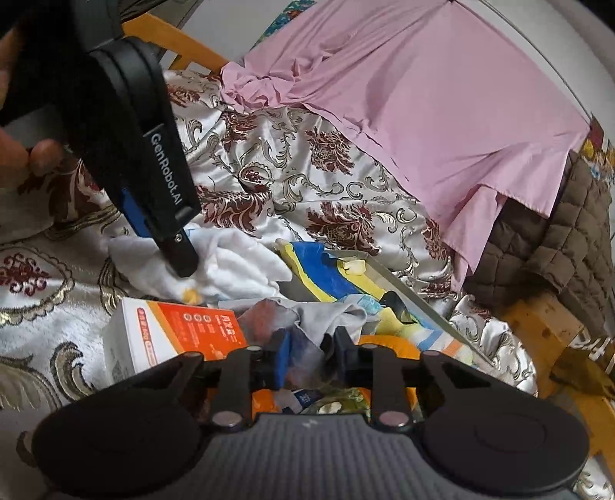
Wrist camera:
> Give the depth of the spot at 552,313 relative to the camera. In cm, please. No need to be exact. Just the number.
53
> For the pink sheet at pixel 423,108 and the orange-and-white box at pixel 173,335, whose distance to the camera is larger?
pink sheet
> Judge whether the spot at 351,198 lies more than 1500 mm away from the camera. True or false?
false
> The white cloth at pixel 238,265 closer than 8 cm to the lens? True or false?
false
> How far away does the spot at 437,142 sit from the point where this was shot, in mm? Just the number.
933
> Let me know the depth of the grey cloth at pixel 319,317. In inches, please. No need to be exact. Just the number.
6
